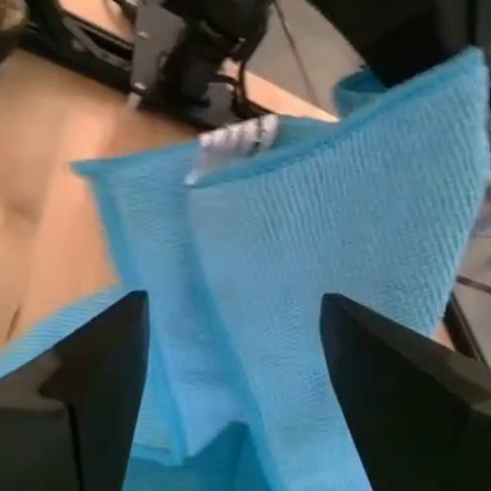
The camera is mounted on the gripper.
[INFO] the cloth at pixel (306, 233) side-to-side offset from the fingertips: right 2 centimetres
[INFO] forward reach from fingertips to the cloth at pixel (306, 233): 3 centimetres
